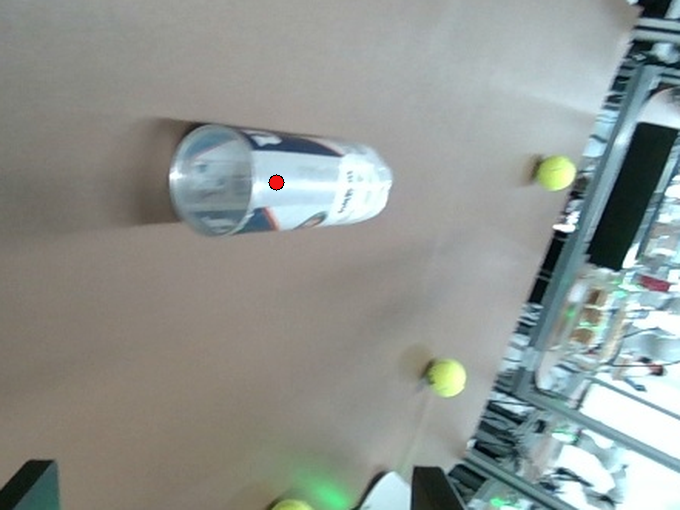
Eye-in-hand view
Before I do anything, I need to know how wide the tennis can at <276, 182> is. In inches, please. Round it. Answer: 3 inches
